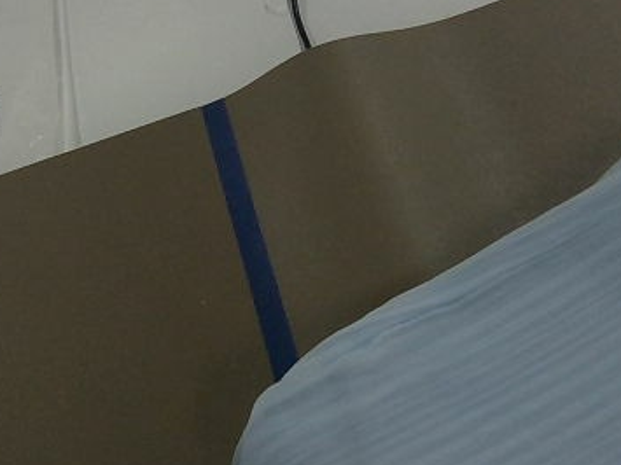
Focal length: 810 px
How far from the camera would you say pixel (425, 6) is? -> 18.3 inches
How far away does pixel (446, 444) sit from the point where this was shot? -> 10.0 inches
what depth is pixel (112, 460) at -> 11.0 inches
